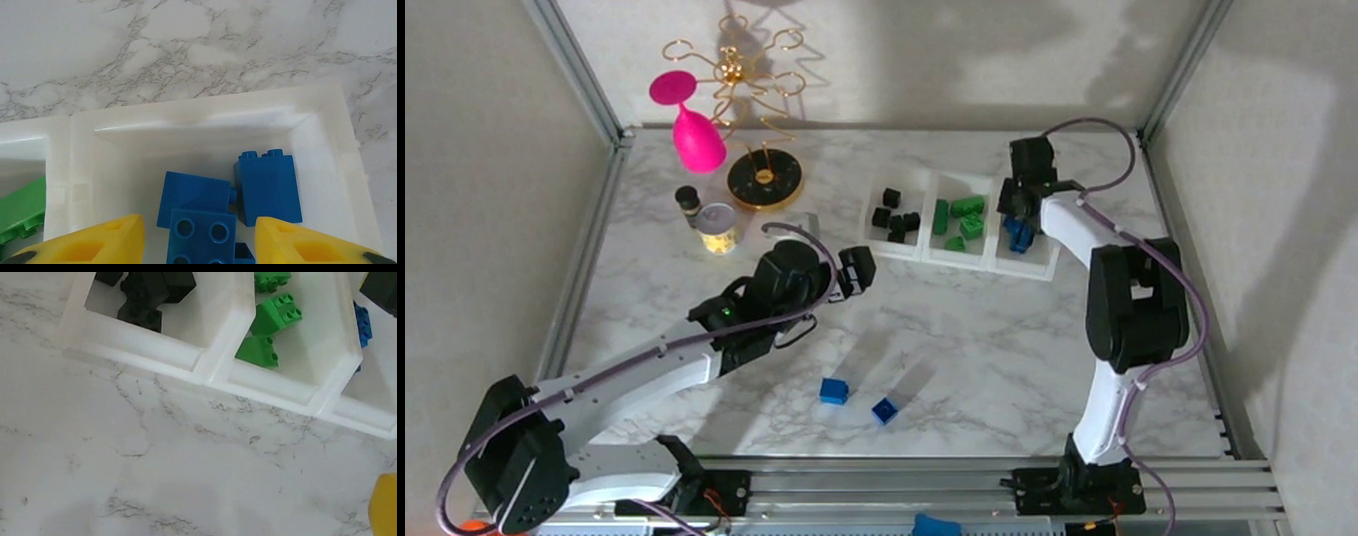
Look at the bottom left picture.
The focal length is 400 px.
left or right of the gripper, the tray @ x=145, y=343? Left.
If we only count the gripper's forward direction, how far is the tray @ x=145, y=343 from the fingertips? 19.1 centimeters.
